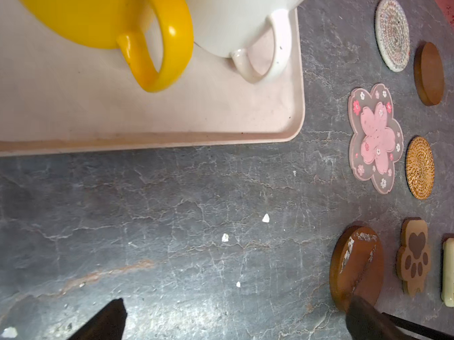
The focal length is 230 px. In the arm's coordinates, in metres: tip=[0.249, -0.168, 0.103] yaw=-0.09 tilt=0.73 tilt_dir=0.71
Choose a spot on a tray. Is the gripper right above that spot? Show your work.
Tray: at (18, 91)
Where the gripper would land: (168, 256)
Error right in the image ≈ -0.087 m
Error up in the image ≈ 0.101 m
Image right, in the arm's axes = (cos(yaw), sin(yaw)) = (cos(-0.09), sin(-0.09)) = (0.996, -0.090)
Image up, in the arm's axes = (-sin(yaw), cos(yaw)) = (0.090, 0.996)
Move = error right × image right + error up × image up = -0.087 × (0.996, -0.090) + 0.101 × (0.090, 0.996) = (-0.078, 0.108) m
Target = tip + move = (0.249, -0.168) + (-0.078, 0.108) = (0.171, -0.060) m
Distance to move = √((-0.078)² + 0.108²) = 0.133 m
Lined up (within 0.02 m)? 0.133 ≥ 0.02, so no
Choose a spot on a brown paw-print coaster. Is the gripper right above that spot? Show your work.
Brown paw-print coaster: at (413, 254)
Where the gripper would land: (168, 256)
Error right in the image ≈ 0.414 m
Error up in the image ≈ -0.058 m
Image right, in the arm's axes = (cos(yaw), sin(yaw)) = (cos(-0.09), sin(-0.09)) = (0.996, -0.090)
Image up, in the arm's axes = (-sin(yaw), cos(yaw)) = (0.090, 0.996)
Move = error right × image right + error up × image up = 0.414 × (0.996, -0.090) + (-0.058) × (0.090, 0.996) = (0.407, -0.095) m
Target = tip + move = (0.249, -0.168) + (0.407, -0.095) = (0.656, -0.263) m
Distance to move = √(0.407² + (-0.095)²) = 0.418 m
Lined up (within 0.02 m)? 0.418 ≥ 0.02, so no
